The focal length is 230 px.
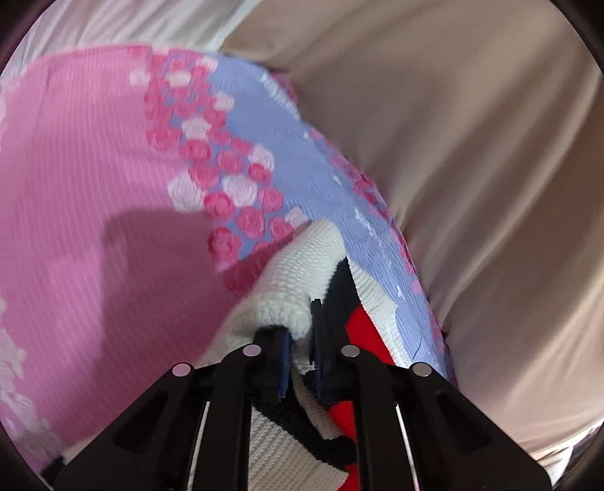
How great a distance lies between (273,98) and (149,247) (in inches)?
12.52

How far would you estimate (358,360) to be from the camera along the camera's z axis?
0.074m

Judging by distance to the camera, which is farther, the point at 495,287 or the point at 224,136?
the point at 495,287

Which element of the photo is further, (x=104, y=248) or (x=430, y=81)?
(x=430, y=81)

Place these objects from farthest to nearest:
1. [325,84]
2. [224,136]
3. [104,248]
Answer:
[325,84], [224,136], [104,248]

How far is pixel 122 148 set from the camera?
155 millimetres

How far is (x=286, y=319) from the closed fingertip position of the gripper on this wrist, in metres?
0.027

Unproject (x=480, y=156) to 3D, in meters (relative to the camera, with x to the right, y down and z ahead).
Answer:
(0.298, -0.155, 0.281)

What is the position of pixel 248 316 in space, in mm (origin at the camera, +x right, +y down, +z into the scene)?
(-26, 33, 108)

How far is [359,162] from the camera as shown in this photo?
0.438m

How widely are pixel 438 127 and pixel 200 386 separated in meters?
0.441

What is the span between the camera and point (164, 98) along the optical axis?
7.82 inches

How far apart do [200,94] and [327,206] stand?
0.240 meters

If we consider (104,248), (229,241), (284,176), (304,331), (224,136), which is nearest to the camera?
(304,331)

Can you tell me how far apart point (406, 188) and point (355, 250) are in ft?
0.652

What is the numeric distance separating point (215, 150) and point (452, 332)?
1.938ft

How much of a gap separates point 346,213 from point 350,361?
0.290m

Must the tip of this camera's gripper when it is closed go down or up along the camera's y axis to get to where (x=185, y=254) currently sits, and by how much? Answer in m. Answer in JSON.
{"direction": "up", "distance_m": 0.030}

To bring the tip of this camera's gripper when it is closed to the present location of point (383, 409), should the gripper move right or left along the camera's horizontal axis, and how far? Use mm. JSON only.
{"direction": "right", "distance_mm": 23}

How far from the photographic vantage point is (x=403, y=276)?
431 mm

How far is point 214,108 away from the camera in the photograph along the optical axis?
24.5 cm

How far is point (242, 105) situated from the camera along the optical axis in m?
0.280

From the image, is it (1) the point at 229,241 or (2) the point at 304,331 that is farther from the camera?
(1) the point at 229,241

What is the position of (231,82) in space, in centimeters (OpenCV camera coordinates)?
(-11.0, -25.8, 28.0)

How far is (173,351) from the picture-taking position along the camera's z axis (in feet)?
0.463

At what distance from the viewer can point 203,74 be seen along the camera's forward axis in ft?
0.817

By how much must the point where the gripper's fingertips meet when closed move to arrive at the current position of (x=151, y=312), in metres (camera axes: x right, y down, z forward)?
(-0.111, 0.013, 0.011)
